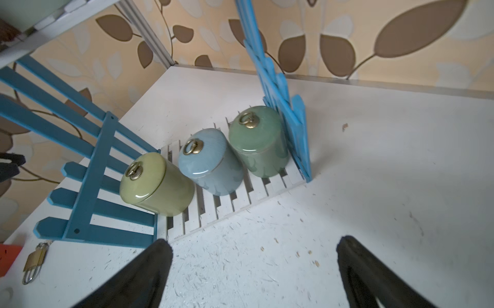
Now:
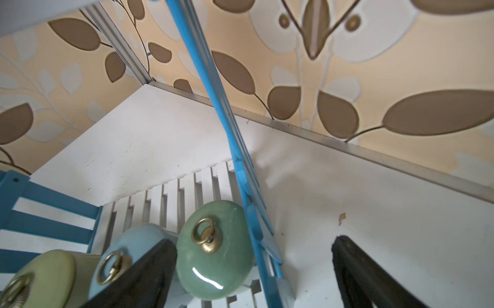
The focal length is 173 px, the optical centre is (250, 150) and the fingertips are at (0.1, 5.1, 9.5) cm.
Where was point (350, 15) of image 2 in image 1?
out of view
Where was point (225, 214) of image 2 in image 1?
[257, 109]
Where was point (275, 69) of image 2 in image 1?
[283, 23]
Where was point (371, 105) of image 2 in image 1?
[363, 36]
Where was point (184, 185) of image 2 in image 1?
[220, 126]
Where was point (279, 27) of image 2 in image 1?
out of view
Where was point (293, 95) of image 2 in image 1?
[299, 44]
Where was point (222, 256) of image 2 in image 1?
[261, 128]
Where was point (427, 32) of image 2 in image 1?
out of view
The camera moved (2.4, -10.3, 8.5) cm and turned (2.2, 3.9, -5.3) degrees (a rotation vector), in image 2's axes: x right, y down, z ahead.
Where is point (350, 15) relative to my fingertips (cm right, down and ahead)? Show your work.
Match in image 1: out of view, so can't triangulate
Estimated depth ≈ 20.0 cm
Right of the camera ≈ 11.5 cm
Down from the camera ≈ -14.7 cm
From the fingertips = (right, down, depth) − fingertips = (11.5, -14.7, 20.0) − (0.1, 5.1, 9.5) = (11.4, -19.8, 10.5) cm
Would closing now pinch that exact spot? no
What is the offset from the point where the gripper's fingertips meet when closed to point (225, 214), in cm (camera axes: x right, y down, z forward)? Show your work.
Match in image 1: (257, 109)
Lens distortion: small, but non-square pixels can throw off triangulation
Estimated depth ≈ 17.3 cm
Right of the camera ≈ -2.5 cm
Down from the camera ≈ 6.0 cm
From the fingertips = (right, down, depth) − fingertips = (-2.5, 6.0, 17.3) − (0.1, 5.1, 9.5) = (-2.6, 0.9, 7.8) cm
Would closing now pinch that exact spot? no
